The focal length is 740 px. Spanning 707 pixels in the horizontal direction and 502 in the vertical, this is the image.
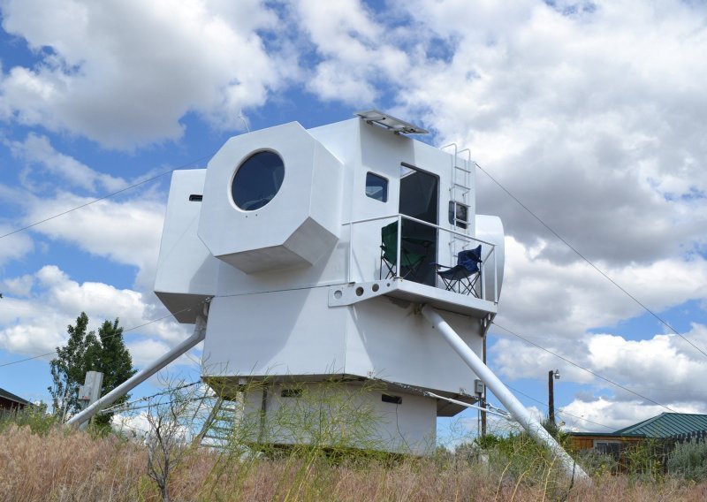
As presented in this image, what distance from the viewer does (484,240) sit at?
18703 mm

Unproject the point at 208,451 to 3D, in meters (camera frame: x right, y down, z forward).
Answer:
(-1.68, 2.32, 8.57)

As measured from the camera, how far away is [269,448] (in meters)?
8.03

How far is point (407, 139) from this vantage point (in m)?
18.2

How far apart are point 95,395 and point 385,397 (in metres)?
7.69

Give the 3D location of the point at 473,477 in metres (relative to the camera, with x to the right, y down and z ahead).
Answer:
(1.42, 2.69, 8.79)

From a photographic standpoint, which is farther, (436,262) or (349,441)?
(436,262)

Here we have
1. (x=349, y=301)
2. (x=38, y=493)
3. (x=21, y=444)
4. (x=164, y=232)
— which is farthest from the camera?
(x=164, y=232)

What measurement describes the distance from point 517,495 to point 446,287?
9400mm

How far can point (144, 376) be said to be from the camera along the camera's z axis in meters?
19.3

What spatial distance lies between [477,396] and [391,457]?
253 inches

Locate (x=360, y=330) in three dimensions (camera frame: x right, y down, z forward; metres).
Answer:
(0.14, 1.69, 15.79)

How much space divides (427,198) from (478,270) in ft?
9.29

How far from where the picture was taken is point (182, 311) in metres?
19.7

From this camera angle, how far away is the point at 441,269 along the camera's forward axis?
17641 mm

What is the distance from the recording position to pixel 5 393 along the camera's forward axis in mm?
43500

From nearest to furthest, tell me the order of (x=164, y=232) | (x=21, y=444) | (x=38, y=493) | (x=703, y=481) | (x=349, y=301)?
(x=38, y=493) < (x=21, y=444) < (x=703, y=481) < (x=349, y=301) < (x=164, y=232)

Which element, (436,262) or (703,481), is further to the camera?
(436,262)

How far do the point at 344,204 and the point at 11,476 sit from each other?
10516mm

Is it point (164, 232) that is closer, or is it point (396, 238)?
point (396, 238)

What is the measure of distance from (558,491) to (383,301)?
8.15 m

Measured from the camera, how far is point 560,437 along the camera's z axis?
12484 millimetres

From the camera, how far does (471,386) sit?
1770 centimetres
